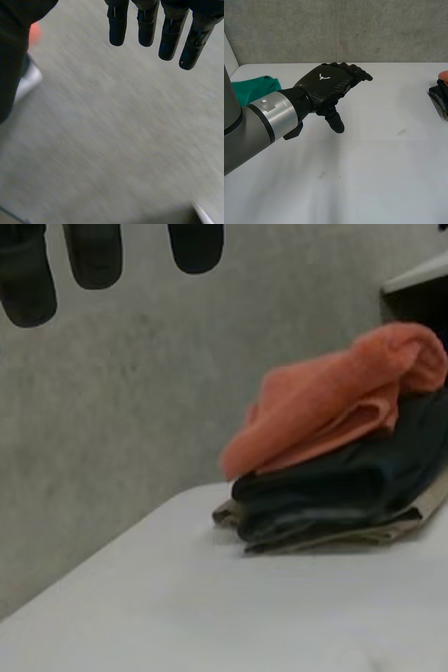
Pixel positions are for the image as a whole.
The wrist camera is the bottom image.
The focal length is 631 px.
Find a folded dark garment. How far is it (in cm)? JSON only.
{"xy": [357, 487], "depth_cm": 55.3}
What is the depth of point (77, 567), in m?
0.846
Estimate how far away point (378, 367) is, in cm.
52.9
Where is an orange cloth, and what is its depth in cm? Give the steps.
Position in the image: (333, 398)
Edge pixels: (231, 440), (444, 354)
Size in the image = √((444 − 231)² + (440 − 354)²) = 230 px
Real size ≈ 22.2 cm
Depth = focal length × real size ÷ size in the image = 631 × 22.2 ÷ 230 = 60.9 cm
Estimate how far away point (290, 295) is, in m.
1.323
